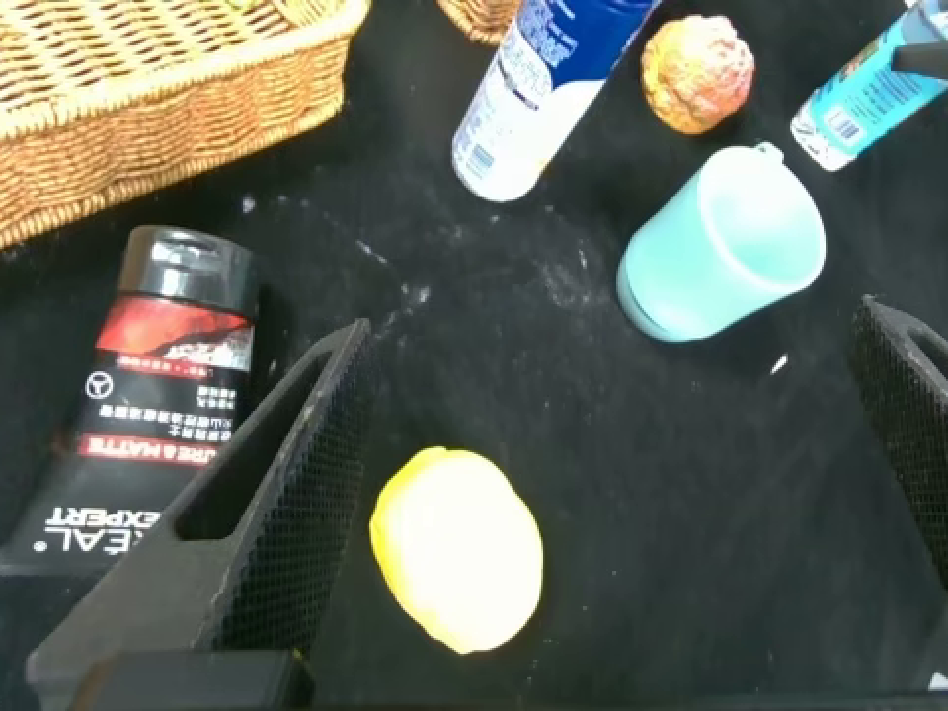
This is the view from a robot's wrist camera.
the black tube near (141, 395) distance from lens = 0.224 m
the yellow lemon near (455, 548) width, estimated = 0.059 m
